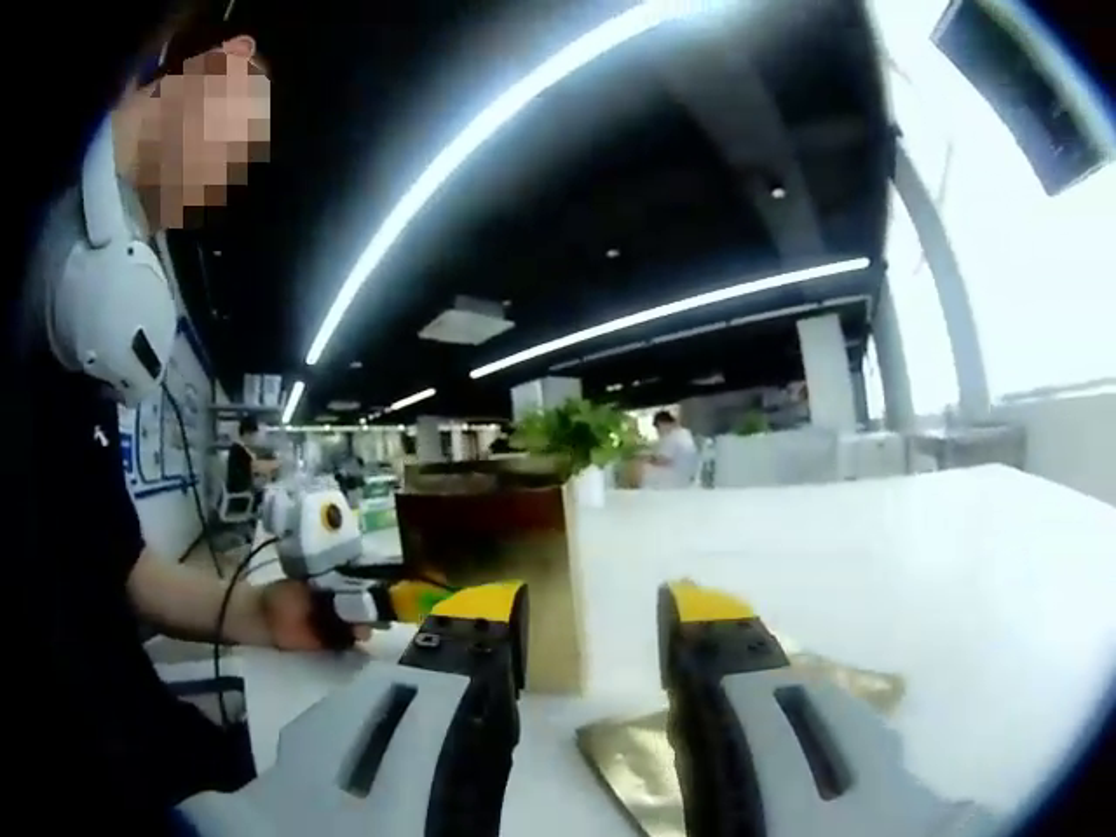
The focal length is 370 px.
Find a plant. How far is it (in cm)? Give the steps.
Position in the image: (583, 431)
Opposite edges: (564, 403), (585, 468)
Size in pixels = sqrt((585 - 564)**2 + (468 - 403)**2) = 68 px
Real size ~ 19.2 cm
Distance from the camera = focal length * real size / size in pixels = 370 * 19.2 / 68 = 104.5 cm
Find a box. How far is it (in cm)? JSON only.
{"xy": [482, 522], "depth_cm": 22.5}
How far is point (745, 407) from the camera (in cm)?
513.3
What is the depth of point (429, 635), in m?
0.072
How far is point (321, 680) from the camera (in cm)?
18.0
